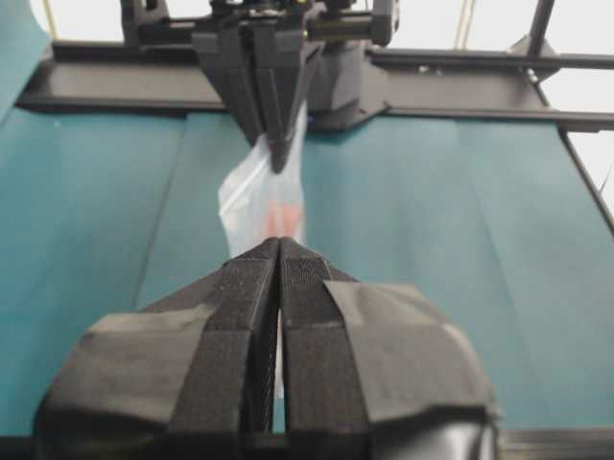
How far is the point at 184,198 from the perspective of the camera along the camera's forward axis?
641mm

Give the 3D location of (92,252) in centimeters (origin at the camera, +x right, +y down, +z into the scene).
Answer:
(-19.4, 2.5, 58.2)

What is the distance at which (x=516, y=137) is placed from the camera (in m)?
0.742

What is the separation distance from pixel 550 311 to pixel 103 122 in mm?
564

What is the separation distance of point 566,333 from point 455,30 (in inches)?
44.79

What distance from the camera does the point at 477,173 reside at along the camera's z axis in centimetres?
68.0

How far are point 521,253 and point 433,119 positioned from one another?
0.251 metres

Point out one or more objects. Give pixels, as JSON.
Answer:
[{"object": "bag", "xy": [254, 196]}]

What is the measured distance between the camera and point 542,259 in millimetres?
575

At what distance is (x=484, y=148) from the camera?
2.367 ft

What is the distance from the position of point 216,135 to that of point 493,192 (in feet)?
1.070

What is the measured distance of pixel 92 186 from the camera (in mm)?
666

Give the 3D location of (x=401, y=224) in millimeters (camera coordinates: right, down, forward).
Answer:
(104, -2, 608)

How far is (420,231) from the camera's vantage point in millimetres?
600

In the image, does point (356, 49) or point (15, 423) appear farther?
point (356, 49)

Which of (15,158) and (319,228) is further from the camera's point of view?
(15,158)

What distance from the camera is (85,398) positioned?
66 millimetres

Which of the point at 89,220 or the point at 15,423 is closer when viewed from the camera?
the point at 15,423
